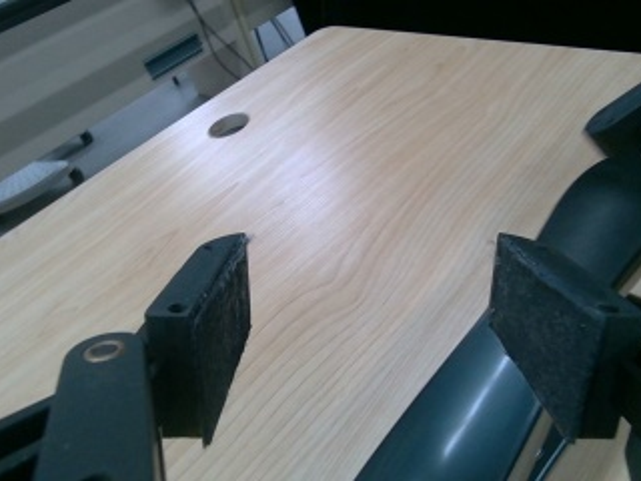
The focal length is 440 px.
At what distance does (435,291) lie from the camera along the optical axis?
0.27m

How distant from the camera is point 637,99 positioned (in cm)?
19.3

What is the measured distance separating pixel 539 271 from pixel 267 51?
5.990ft

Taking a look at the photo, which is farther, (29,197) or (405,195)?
(29,197)

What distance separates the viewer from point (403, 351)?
0.809 ft

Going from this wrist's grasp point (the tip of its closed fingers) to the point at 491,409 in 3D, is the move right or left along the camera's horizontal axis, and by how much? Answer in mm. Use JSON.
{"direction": "right", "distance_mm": 40}

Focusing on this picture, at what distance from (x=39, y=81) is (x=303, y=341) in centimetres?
132.8

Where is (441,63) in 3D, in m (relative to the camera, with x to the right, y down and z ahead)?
(0.131, -0.192, 0.467)

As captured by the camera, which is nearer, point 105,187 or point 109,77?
point 105,187

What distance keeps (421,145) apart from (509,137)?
7.1 cm

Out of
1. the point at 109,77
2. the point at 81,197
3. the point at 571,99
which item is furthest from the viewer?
the point at 109,77

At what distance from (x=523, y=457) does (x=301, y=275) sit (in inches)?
7.80

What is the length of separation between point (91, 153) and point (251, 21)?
0.94m

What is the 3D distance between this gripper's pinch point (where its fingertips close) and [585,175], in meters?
0.11

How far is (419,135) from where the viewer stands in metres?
0.39

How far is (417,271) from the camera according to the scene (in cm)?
28.3

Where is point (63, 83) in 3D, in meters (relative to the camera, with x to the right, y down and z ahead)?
(-0.747, -0.457, 1.261)

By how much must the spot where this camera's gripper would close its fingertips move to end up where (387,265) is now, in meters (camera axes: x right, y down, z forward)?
(0.034, 0.010, 0.180)

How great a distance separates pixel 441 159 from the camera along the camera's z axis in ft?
1.16

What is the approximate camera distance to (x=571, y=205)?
0.16 meters

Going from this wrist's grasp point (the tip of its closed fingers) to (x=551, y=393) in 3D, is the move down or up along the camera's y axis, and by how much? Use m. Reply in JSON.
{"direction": "down", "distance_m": 0.020}

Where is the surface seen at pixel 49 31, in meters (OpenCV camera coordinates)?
(-0.738, -0.569, 1.180)

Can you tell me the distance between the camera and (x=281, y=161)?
16.33 inches

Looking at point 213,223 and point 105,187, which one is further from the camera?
point 105,187

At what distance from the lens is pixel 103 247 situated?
39.2 centimetres

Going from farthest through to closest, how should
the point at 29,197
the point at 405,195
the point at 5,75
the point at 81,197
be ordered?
the point at 29,197 → the point at 5,75 → the point at 81,197 → the point at 405,195

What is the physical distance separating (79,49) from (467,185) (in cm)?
132.5
